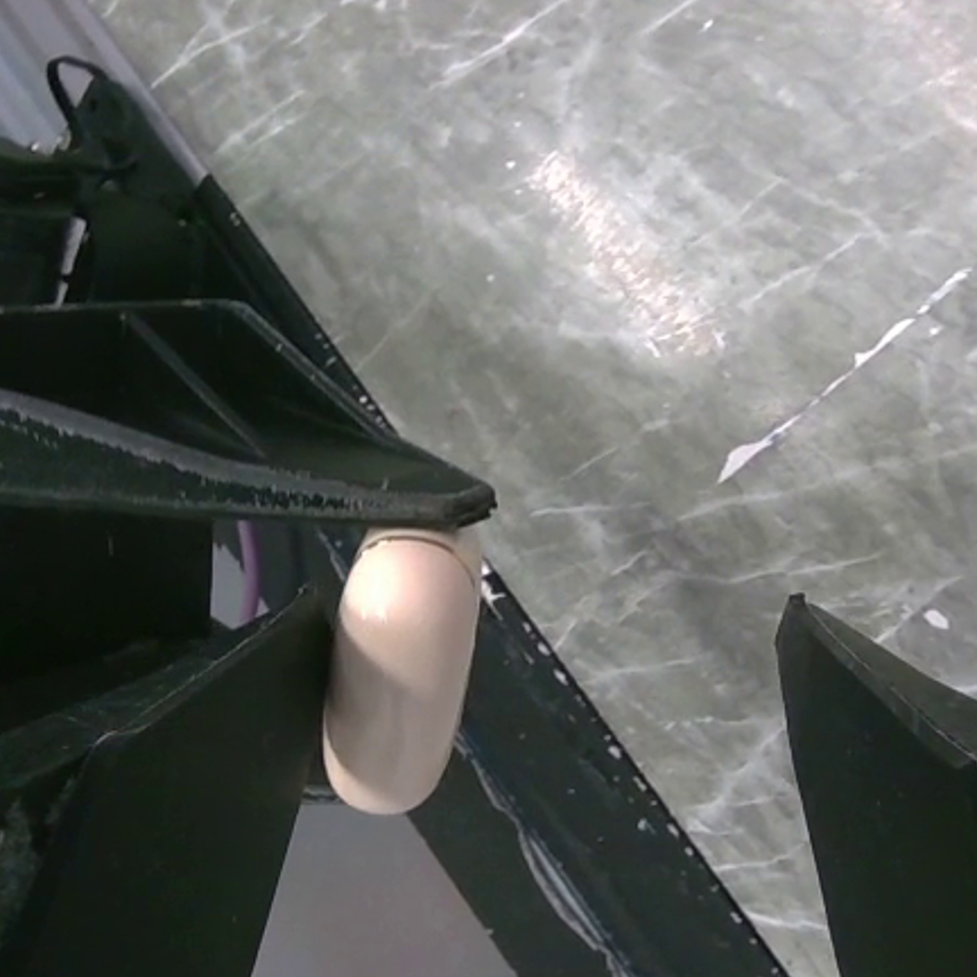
I'm curious how wide the beige earbud is.
=> 0.022 m
Along its longest axis, how long is the beige earbud?
=> 0.050 m
